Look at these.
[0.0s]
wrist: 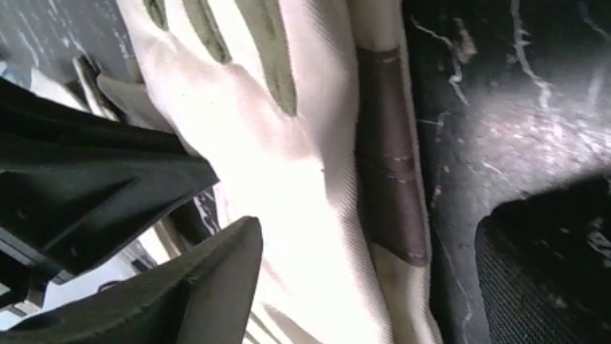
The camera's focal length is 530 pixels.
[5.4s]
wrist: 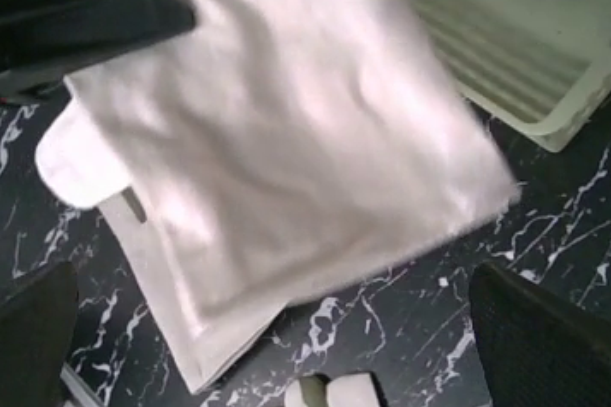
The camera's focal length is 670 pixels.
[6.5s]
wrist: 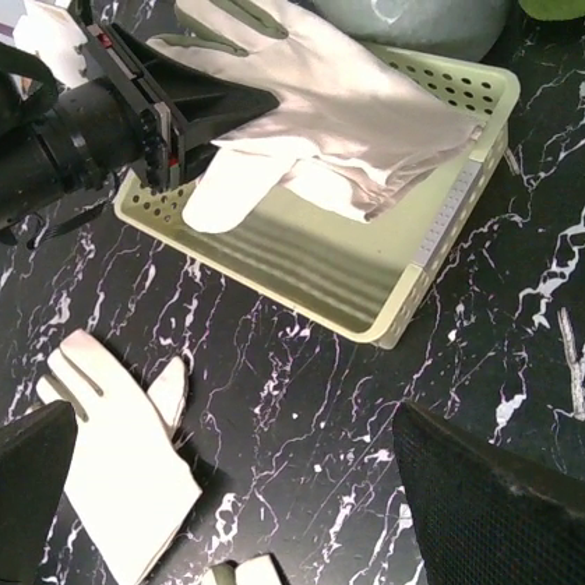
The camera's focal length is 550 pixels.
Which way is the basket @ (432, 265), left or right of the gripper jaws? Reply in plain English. My answer: right.
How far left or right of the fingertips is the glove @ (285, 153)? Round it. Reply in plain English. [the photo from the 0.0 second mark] Maybe 1 inch left.
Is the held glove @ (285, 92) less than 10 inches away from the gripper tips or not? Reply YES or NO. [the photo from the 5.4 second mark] YES
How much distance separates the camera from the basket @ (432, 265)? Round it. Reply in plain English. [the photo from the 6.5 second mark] About 16 inches from the camera.
